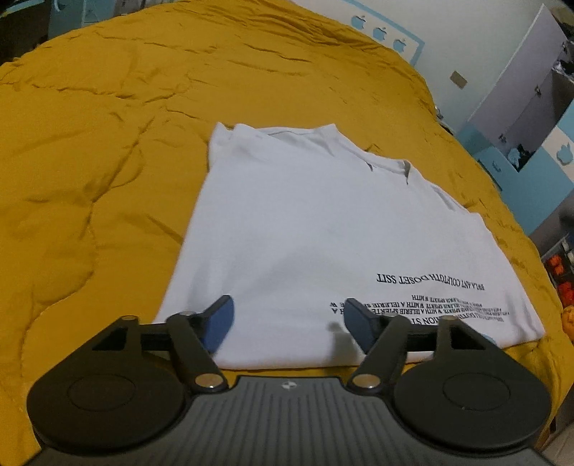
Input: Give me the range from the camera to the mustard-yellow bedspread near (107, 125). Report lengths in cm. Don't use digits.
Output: Twenty-six centimetres
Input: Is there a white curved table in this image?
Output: No
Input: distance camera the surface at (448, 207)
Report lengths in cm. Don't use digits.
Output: Forty-five centimetres
